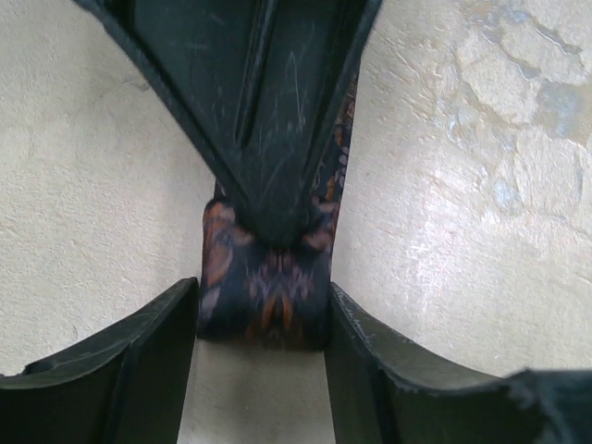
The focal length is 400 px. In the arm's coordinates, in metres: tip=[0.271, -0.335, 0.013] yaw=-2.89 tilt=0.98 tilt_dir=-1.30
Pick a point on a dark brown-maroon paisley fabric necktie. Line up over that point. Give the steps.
Dark brown-maroon paisley fabric necktie: pixel (265, 284)
Going straight down, the gripper lands at: (258, 289)
Gap right in the picture ≈ 0.005 m
Gap up in the picture ≈ 0.002 m
Picture right, in the arm's axes = (cos(yaw), sin(yaw)) = (cos(-2.89), sin(-2.89)) = (-0.969, -0.249)
Picture up, in the arm's axes = (-sin(yaw), cos(yaw)) = (0.249, -0.969)
Move = gap right × picture right + gap up × picture up = 0.005 × (-0.969, -0.249) + 0.002 × (0.249, -0.969) = (-0.004, -0.003) m
New position = tip + move = (0.271, -0.335) + (-0.004, -0.003) = (0.267, -0.338) m
Distance to move = √((-0.004)² + (-0.003)²) = 0.005 m
Lined up to begin with (within 0.02 m)? 0.005 < 0.02, so yes
